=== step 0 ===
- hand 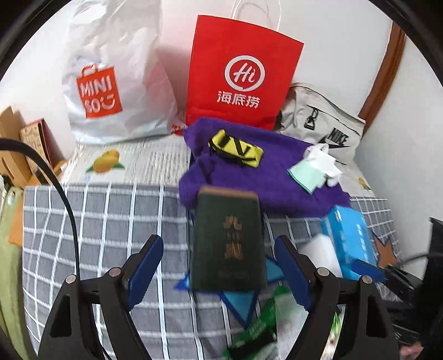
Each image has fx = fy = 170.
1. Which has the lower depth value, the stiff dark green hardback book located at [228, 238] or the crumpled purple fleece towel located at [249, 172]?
the stiff dark green hardback book
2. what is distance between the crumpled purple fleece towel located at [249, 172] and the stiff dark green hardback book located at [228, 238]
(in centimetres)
17.7 centimetres
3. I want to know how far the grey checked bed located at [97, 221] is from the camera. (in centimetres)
20.1 centimetres
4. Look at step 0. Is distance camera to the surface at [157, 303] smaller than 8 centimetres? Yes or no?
no
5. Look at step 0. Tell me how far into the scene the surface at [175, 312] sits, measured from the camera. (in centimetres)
16.3 centimetres
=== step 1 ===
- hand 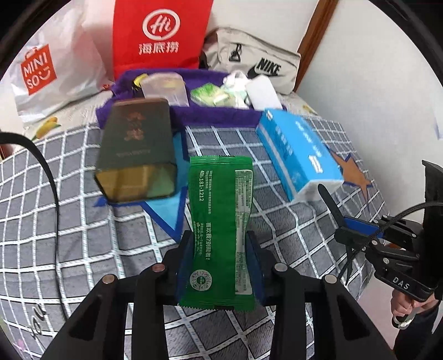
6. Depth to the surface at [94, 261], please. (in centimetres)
12.5 centimetres
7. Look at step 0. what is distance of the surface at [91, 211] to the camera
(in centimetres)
20.4 centimetres
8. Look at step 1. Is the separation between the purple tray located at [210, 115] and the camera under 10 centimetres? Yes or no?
no
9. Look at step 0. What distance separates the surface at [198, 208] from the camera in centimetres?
19.4 centimetres
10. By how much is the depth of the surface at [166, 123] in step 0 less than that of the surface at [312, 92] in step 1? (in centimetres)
26.0 centimetres
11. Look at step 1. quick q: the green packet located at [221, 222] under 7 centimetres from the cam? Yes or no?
no
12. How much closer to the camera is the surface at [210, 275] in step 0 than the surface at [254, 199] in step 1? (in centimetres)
6.2 centimetres
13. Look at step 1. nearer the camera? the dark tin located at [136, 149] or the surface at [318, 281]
the surface at [318, 281]
